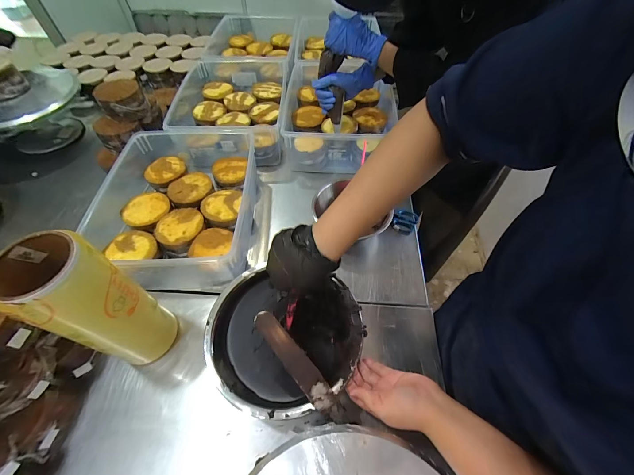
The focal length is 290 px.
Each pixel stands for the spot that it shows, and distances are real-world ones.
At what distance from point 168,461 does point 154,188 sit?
20.86 inches

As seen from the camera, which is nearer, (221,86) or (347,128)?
(347,128)

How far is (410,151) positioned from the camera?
0.330m

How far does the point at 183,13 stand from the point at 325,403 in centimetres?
213.4

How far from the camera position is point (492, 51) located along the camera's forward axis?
274 millimetres

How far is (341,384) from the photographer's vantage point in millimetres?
392

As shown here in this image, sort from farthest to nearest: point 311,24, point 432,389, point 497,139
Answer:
point 311,24
point 432,389
point 497,139

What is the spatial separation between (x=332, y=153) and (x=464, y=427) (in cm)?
58.2

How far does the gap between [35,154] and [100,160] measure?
26.3 centimetres

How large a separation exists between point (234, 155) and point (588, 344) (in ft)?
2.383

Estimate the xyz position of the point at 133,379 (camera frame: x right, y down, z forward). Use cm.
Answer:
(-30.4, 23.6, 47.7)

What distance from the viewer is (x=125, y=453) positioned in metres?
0.419

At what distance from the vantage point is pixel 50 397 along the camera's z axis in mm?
429

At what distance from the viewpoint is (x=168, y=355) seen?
1.665 feet

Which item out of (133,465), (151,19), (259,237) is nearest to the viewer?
(133,465)

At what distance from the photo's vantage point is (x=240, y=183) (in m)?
0.676

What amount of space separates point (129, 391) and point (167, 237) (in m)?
0.268

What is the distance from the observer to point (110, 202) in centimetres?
63.3

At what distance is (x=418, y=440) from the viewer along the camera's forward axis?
13.01 inches

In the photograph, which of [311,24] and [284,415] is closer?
[284,415]

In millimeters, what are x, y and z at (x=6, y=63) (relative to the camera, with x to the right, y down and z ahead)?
(-780, -437, 723)

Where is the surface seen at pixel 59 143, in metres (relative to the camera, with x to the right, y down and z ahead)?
(-0.723, -0.265, 0.807)

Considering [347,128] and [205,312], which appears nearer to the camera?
[205,312]
